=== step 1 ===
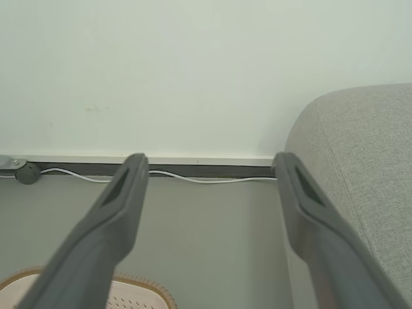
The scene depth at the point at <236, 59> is 60.4 cm.
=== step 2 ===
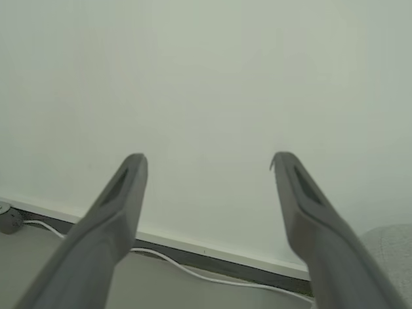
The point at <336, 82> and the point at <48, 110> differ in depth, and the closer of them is the point at <336, 82>.
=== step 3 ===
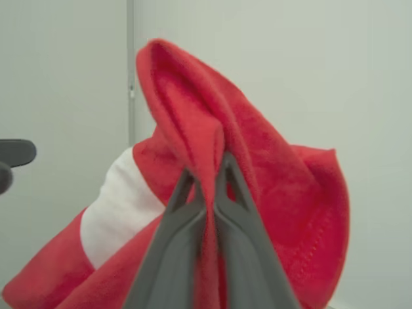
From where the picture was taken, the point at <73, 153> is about 69.2 cm away.
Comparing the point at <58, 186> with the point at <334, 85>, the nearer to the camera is the point at <334, 85>.
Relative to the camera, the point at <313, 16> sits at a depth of 54.3 cm.
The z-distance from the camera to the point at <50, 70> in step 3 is 59.9 cm.
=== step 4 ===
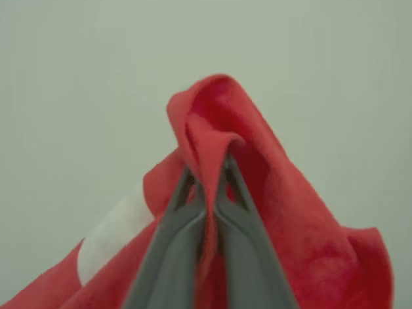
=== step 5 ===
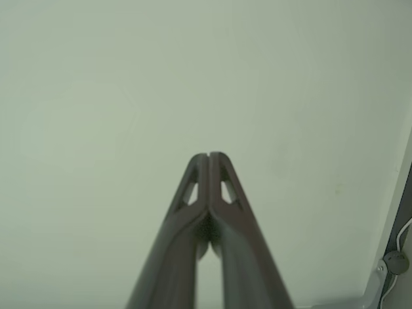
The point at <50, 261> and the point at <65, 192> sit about 22.0 cm from each other.
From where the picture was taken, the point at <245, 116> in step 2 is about 48.0 cm away.
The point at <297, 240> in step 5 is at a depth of 78.2 cm.
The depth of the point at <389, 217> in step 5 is 74.7 cm.
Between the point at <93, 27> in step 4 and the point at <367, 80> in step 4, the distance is 43.4 cm.
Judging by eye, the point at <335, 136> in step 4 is 55.2 cm from the camera.
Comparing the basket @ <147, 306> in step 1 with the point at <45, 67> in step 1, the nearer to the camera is the basket @ <147, 306> in step 1.
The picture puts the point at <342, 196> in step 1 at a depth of 31.5 cm.
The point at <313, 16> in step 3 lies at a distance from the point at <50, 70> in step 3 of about 48.7 cm.
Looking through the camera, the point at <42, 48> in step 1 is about 62.4 cm away.
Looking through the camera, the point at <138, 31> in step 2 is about 45.9 cm away.
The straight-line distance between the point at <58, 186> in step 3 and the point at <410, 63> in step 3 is 68.0 cm.
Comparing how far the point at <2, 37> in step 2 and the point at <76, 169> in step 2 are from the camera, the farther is the point at <76, 169> in step 2.
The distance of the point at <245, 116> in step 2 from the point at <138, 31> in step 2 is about 19.9 cm.
